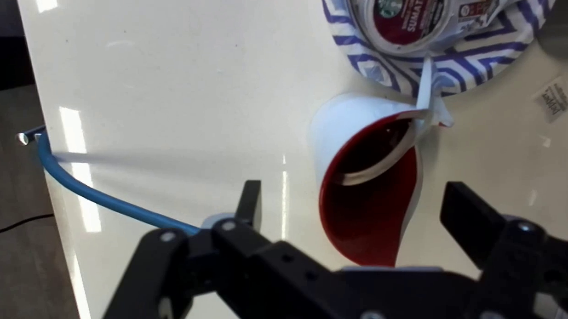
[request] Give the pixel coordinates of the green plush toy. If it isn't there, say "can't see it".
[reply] can't see it
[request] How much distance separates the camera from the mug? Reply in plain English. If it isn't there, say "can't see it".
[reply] The distance between the lens and the mug is 21.1 centimetres.
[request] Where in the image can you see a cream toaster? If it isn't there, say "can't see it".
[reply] can't see it
